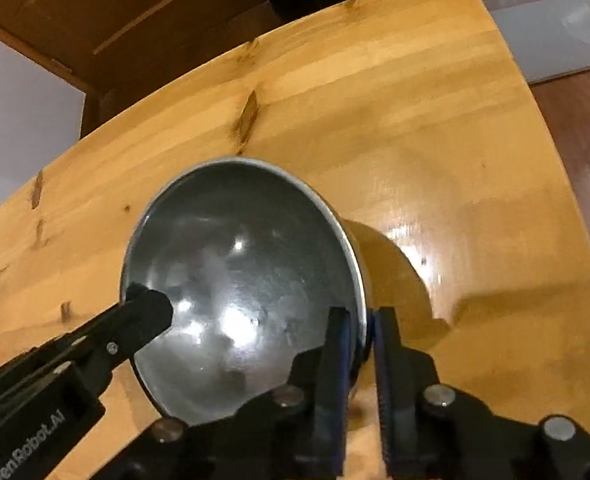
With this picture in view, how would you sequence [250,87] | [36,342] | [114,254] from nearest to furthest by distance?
[250,87], [114,254], [36,342]

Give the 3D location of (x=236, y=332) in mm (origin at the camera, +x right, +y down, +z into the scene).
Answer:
(-26, 39, 163)

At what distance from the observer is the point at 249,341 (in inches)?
6.26

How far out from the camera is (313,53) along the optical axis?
0.766 feet

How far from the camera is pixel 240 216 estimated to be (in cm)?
16.3

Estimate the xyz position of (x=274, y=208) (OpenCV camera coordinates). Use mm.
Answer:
(-8, -12, 153)

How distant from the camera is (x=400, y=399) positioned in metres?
0.080

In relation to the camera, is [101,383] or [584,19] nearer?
[101,383]

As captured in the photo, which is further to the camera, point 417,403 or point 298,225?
point 298,225

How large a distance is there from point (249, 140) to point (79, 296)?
19.7cm

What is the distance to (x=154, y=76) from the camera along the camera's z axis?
130.7 centimetres

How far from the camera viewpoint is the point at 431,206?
0.614 feet

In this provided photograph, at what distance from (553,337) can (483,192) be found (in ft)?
0.264

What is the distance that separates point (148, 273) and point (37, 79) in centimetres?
147.3

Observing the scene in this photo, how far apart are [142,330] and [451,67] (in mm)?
206

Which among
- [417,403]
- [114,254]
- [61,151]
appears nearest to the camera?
[417,403]

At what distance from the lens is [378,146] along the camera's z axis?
0.204m

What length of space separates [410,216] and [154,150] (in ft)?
0.640

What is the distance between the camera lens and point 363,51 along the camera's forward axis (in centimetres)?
21.9

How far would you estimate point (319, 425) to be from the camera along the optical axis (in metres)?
0.076

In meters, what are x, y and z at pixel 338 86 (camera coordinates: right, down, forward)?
(0.024, -0.091, 0.221)

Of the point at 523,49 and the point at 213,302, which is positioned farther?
the point at 523,49

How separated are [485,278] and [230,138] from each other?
0.176m
